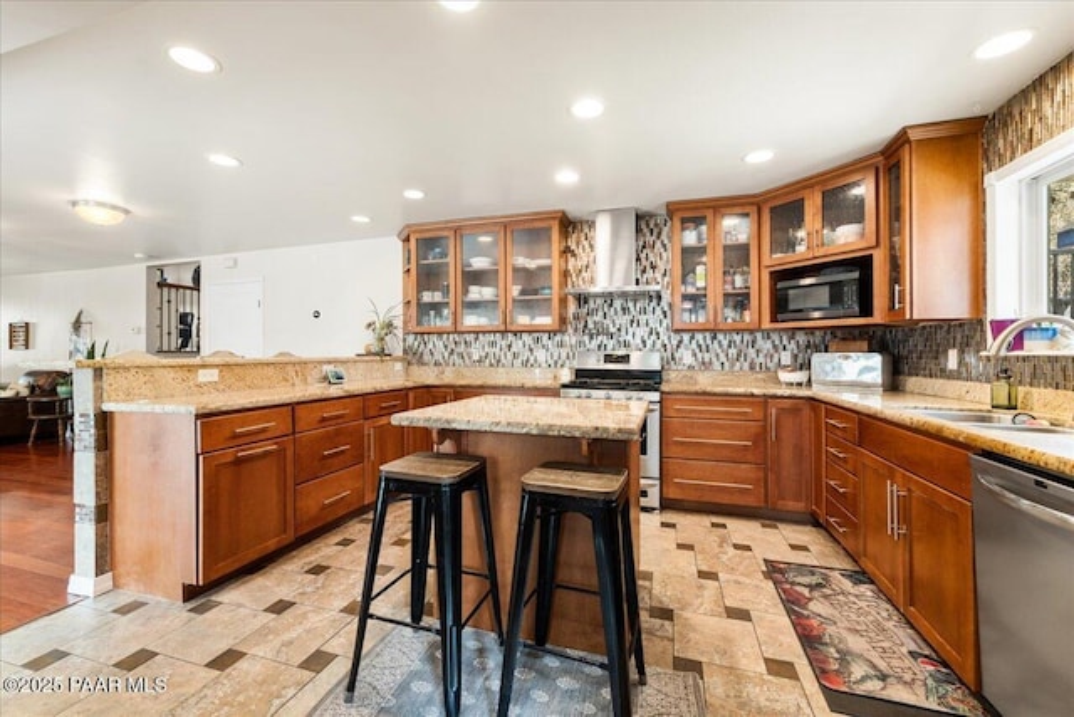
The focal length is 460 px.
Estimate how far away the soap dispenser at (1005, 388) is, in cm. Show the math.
Opposite edges: (1004, 367), (1003, 409)
Physical size ≈ 18.9 cm
Size in pixels = √((1004 − 1003)² + (409 − 367)²) = 42 px
Depth = focal length × physical size ÷ size in pixels = 460 × 18.9 ÷ 42 = 207.0 cm
